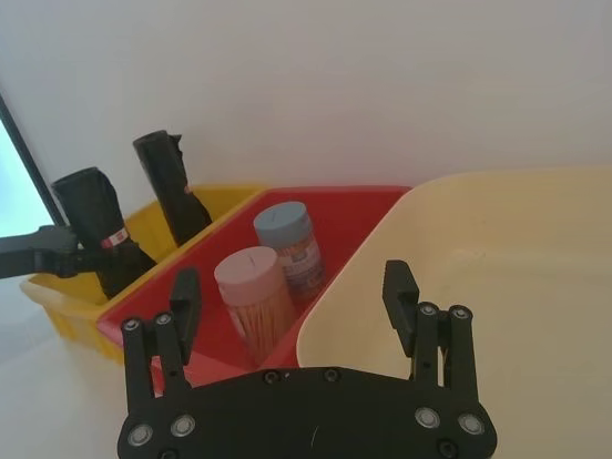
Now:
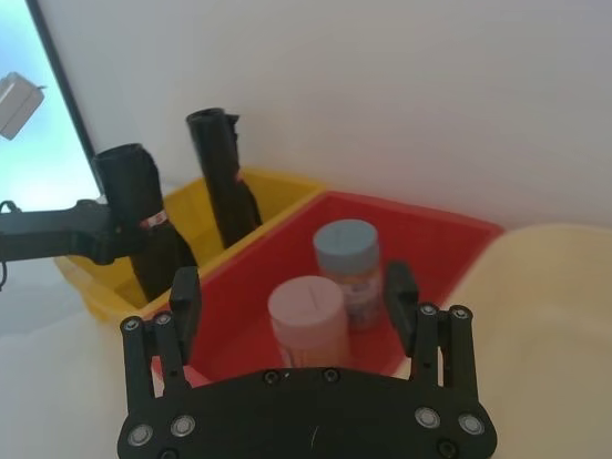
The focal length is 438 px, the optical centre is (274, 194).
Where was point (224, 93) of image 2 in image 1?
[167, 121]
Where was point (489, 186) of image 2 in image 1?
[398, 159]
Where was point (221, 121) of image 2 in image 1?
[165, 141]
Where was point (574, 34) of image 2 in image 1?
[429, 22]
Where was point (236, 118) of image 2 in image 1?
[179, 137]
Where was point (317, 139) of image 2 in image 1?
[253, 147]
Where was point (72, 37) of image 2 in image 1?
[22, 94]
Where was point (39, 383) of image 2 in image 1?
[15, 400]
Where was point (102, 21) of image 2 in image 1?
[49, 75]
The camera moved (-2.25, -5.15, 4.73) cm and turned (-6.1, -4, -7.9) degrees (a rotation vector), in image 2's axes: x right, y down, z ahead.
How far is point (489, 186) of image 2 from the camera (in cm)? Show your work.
Same point in image 1: (398, 159)
Lens distortion: small
Corrected for the turn = (398, 159) rotated by (6.1, 4, 7.9) degrees = (441, 131)
Disparity in y = 131 - 186 = -55 px
Pixels from centre = 131 - 194 = -63 px
Depth = (focal length * move down - pixels from centre * move ahead) / disparity = (438 * (-5.15) - (-63) * 4.73) / (-55) = (-2255.7 - (-297.99)) / (-55) = -1957.71 / (-55) = 35.6 cm
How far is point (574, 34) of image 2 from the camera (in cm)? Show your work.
Same point in image 1: (429, 22)
Lens distortion: small
Corrected for the turn = (429, 22) rotated by (6.1, 4, 7.9) degrees = (500, -13)
Disparity in x = 500 - 574 = -74 px
Pixels from centre = 500 - 274 = 226 px
Depth = (focal length * move right - pixels from centre * move ahead) / disparity = (438 * (-2.25) - 226 * 4.73) / (-74) = (-985.5 - 1068.98) / (-74) = -2054.48 / (-74) = 27.8 cm
